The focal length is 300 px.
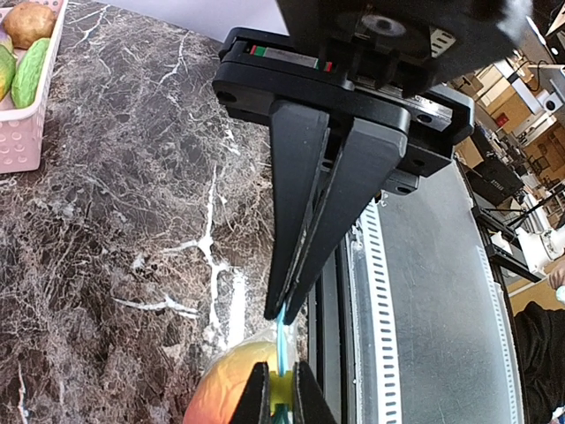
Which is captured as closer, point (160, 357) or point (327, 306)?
point (160, 357)

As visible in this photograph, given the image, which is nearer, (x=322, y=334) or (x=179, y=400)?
(x=179, y=400)

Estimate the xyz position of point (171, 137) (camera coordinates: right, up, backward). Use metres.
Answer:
(-0.118, 0.087, -0.325)

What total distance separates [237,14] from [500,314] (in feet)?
2.642

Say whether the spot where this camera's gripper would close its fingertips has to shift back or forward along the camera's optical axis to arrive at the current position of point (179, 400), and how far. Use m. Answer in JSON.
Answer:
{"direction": "forward", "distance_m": 0.101}

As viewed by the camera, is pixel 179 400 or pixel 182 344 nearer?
pixel 179 400

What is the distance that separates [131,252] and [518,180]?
4.147m

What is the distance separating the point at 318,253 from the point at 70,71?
15.54 inches

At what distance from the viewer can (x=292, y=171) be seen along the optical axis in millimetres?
96

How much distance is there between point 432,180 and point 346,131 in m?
0.601

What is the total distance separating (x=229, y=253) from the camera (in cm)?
28.6

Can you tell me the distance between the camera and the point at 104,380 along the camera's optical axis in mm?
175

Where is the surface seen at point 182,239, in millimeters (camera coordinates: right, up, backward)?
(-85, -24, -269)

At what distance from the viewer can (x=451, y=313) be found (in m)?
0.402

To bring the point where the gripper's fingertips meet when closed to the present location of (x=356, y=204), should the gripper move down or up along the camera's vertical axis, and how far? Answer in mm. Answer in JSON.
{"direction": "up", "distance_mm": 57}

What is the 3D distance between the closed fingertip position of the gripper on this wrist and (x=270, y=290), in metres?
0.030

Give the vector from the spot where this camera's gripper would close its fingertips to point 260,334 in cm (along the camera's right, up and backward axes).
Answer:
(-1.5, -5.4, -16.4)

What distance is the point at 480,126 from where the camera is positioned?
295.1 centimetres

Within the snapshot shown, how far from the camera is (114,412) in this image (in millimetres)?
165

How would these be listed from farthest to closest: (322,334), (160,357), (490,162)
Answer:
1. (490,162)
2. (322,334)
3. (160,357)

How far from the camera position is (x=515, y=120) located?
3.623 meters

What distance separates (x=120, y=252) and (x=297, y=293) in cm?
19.0

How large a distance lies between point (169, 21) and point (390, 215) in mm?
531

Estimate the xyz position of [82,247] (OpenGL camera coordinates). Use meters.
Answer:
(-0.161, -0.029, -0.218)

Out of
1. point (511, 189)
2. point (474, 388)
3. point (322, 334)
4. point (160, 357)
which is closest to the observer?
point (160, 357)

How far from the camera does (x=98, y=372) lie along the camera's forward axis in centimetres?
17.6

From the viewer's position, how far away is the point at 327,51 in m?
0.093
